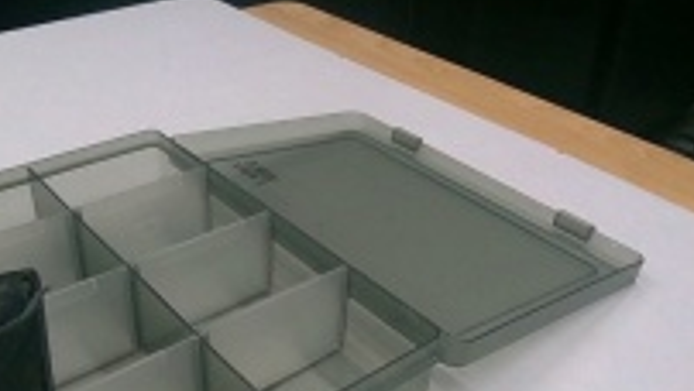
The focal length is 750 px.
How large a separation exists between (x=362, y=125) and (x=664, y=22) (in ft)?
4.560

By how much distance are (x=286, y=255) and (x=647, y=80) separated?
1.625 meters

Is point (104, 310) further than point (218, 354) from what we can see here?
Yes

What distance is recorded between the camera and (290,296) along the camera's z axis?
26.3 centimetres

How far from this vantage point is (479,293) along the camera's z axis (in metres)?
0.333

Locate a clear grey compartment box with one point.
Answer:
(173, 313)

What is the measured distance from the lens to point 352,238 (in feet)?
1.197

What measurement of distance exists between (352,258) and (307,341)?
77 millimetres

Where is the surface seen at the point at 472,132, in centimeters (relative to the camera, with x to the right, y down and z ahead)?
(7.9, -3.9, 47.6)

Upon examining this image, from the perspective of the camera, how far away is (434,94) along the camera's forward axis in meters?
0.569

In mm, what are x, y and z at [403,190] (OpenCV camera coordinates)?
(31, -2, 408)

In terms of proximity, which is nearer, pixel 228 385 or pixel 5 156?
pixel 228 385

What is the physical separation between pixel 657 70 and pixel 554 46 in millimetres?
334

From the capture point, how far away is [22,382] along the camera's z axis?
0.252ft

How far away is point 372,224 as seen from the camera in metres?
0.376

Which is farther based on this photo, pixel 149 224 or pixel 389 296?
pixel 149 224

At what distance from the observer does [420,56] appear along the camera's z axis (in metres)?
0.643

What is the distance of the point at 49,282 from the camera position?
30.2 cm
